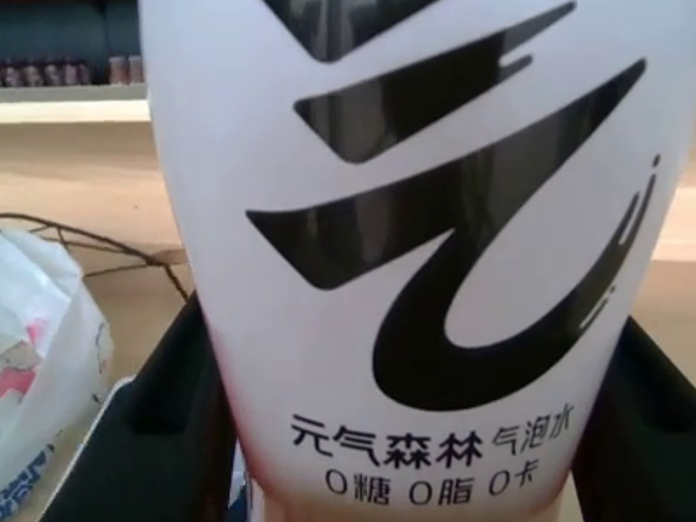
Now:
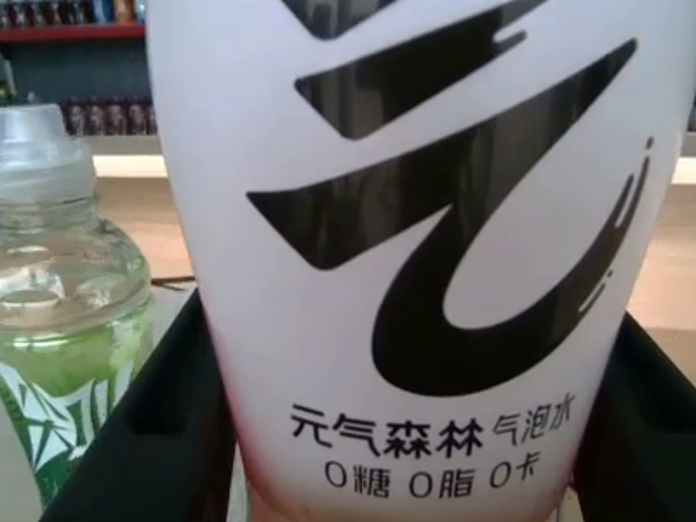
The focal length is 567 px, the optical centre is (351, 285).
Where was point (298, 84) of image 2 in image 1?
moved
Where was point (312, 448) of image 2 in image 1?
moved
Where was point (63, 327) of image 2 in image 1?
out of view
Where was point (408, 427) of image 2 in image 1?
moved
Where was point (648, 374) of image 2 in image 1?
on the gripper
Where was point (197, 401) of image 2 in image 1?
on the gripper
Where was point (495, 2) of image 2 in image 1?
moved
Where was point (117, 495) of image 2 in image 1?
on the gripper
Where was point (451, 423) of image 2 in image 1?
moved
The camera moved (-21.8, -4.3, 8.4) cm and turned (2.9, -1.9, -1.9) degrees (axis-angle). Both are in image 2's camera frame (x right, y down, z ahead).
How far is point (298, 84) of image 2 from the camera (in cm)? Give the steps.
In image 1: it moved, so can't triangulate
Depth by eye: about 5.2 cm
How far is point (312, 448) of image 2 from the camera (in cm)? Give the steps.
In image 1: it moved, so can't triangulate
Depth by eye: about 7.5 cm
